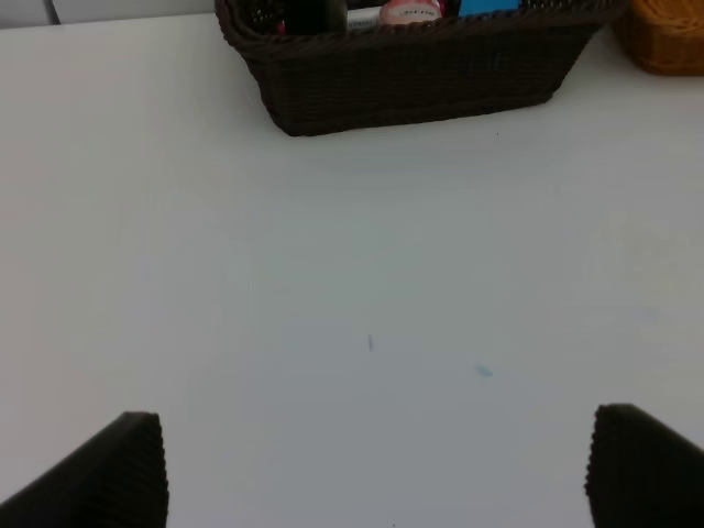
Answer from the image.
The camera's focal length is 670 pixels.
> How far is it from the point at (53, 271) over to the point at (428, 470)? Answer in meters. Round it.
About 0.27 m, straight-line.
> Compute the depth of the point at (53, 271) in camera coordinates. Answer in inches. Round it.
Approximately 17 in.
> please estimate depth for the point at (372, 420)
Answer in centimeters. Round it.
Estimated at 38 cm.
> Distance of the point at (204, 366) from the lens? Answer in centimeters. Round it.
It's 40 cm away.
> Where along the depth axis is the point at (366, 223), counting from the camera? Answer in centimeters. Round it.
I'd estimate 47 cm.
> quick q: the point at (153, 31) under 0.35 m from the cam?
Nope.
